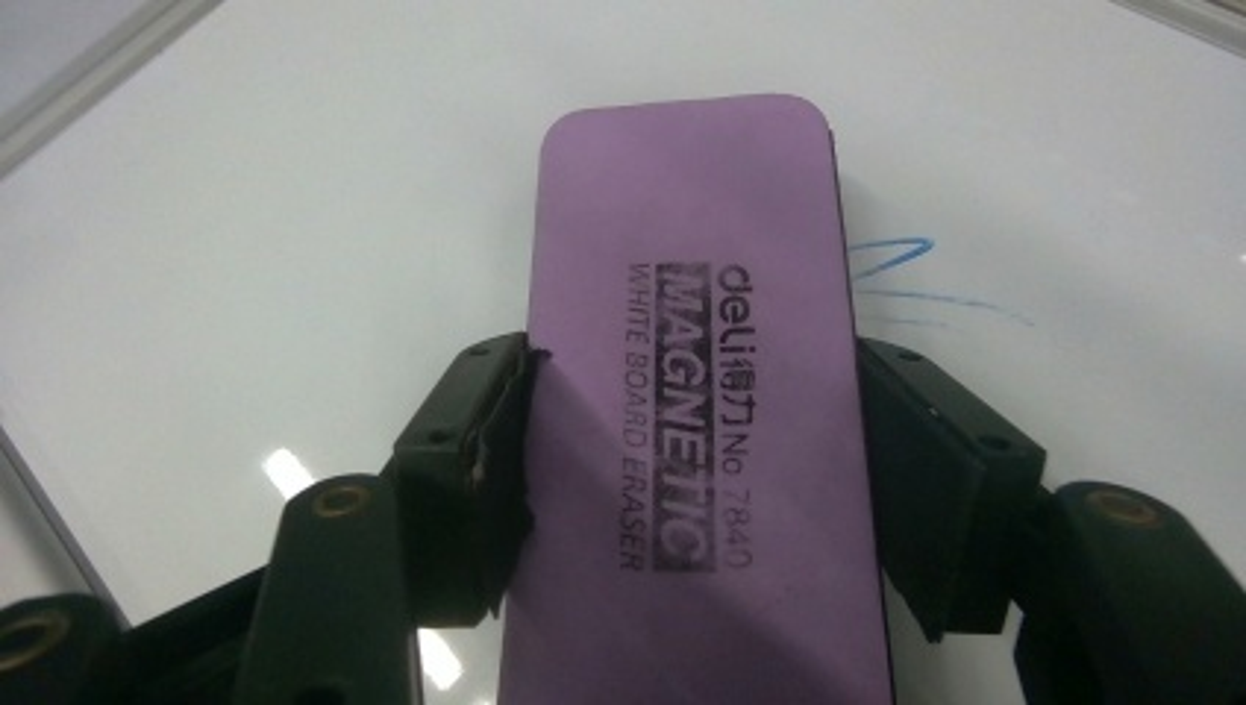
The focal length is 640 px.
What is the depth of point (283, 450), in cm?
13.2
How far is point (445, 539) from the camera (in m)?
0.068
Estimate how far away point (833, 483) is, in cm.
7.7
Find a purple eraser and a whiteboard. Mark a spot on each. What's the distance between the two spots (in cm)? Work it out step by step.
Purple eraser: at (694, 597), depth ≈ 7.5 cm
Whiteboard: at (265, 227), depth ≈ 15.3 cm
Difference across the image ≈ 11.1 cm
Depth difference = 15.3 − 7.5 = 7.8 cm
Total distance = √(difference across the image² + depth difference²) = √(11.1² + 7.8²) = 13.6 cm
